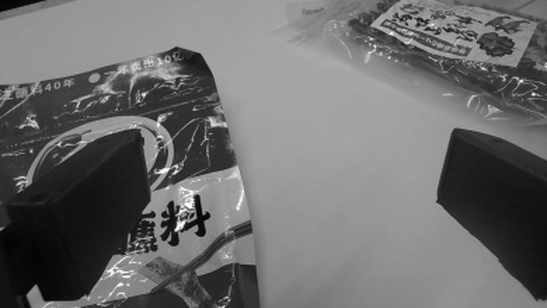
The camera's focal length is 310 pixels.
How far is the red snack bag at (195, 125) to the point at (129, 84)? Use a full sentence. The estimated distance from the point at (129, 84) to the red snack bag at (195, 125) is 58 millimetres.
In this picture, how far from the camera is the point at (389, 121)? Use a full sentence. Along the camera's viewing axis, the point at (389, 121) is 226 millimetres out.
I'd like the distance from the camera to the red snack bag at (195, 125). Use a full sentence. Relative to the camera, the red snack bag at (195, 125) sits at a depth of 194 millimetres.
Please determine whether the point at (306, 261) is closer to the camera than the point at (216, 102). yes
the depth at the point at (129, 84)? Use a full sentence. The point at (129, 84) is at a depth of 207 millimetres.
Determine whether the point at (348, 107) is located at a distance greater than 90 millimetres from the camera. yes
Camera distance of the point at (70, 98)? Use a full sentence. The camera is separated from the point at (70, 98) by 202 millimetres.
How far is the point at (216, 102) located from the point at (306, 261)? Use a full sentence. The distance from the point at (216, 102) to the point at (306, 261) is 114 millimetres.
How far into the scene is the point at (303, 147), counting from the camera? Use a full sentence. Looking through the camera, the point at (303, 147) is about 207 millimetres away.
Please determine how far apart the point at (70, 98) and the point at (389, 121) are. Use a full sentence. The distance from the point at (70, 98) to the point at (389, 121) is 223 millimetres.
